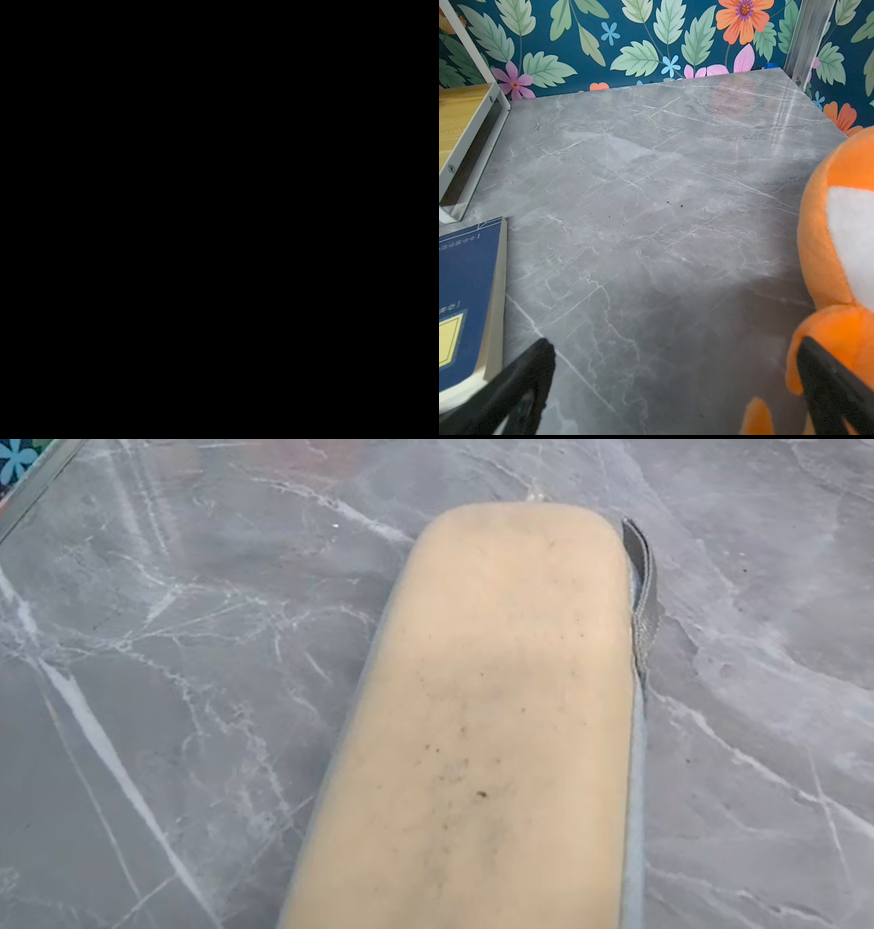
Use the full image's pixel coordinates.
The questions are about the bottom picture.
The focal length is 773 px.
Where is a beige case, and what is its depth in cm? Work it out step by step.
Pixel: (457, 825)
Endpoints: (306, 837), (643, 888)
Span in the image = √((643 - 306)² + (888 - 837)²) = 341 px
True span ≈ 7.3 cm
Depth = focal length × true span / span in the image = 773 × 7.3 / 341 = 16.5 cm
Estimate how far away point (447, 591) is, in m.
0.219
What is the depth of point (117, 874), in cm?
20.6
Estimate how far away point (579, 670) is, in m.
0.199
